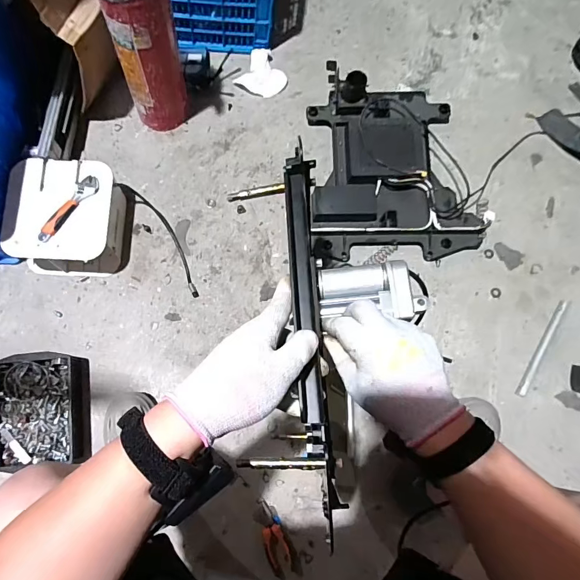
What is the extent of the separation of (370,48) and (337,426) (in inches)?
39.25

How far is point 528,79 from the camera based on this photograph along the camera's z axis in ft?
3.861

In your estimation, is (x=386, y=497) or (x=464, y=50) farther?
(x=464, y=50)

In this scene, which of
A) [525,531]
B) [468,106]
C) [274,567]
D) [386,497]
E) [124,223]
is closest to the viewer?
[525,531]

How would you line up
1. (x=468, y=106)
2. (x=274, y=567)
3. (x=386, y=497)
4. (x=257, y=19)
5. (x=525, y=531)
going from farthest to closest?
1. (x=468, y=106)
2. (x=257, y=19)
3. (x=386, y=497)
4. (x=274, y=567)
5. (x=525, y=531)

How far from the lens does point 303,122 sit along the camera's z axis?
42.41 inches

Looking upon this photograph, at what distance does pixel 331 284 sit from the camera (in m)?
0.452

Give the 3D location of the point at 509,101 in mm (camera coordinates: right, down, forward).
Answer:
(537, -461, 1157)

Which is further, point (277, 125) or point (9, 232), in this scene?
point (277, 125)

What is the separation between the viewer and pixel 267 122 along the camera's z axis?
3.541 ft

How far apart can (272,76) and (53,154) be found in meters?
0.601

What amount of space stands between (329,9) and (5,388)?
1.281 m

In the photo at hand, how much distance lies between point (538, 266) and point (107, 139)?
1.134 metres

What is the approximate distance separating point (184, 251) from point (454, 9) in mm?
966

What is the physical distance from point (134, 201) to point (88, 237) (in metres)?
0.179

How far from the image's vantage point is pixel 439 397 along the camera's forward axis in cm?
36.3

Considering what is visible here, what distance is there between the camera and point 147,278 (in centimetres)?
90.3

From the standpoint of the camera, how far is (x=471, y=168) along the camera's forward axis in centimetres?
110.9

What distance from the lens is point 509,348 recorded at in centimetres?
96.9

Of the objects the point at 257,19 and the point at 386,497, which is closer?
the point at 386,497

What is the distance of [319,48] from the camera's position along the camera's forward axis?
1145 millimetres

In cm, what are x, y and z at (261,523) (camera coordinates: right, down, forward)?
(-6.5, 52.0, 76.0)

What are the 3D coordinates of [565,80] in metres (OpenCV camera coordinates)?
(0.674, -0.508, 1.183)
